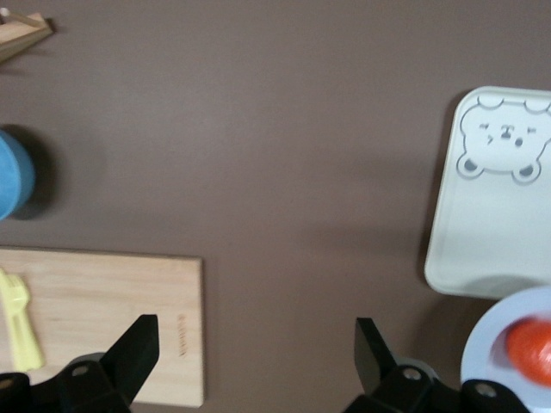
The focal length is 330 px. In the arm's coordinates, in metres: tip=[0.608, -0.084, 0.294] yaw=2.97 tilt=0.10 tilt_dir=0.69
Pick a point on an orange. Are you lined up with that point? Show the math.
Orange: at (529, 337)
Going straight down, the gripper lands at: (285, 219)
Error right in the picture ≈ 0.319 m
Error up in the picture ≈ -0.153 m
Picture right, in the arm's axes = (cos(yaw), sin(yaw)) = (cos(2.97), sin(2.97)) = (-0.985, 0.171)
Picture up, in the arm's axes = (-sin(yaw), cos(yaw)) = (-0.171, -0.985)
Move = error right * picture right + error up * picture up = 0.319 * (-0.985, 0.171) + (-0.153) * (-0.171, -0.985) = (-0.288, 0.205) m
Goal = tip + move = (0.608, -0.084) + (-0.288, 0.205) = (0.320, 0.121) m
Length of the move = sqrt((-0.288)^2 + 0.205^2) = 0.354 m
Lined up (within 0.02 m)? 0.354 >= 0.02, so no
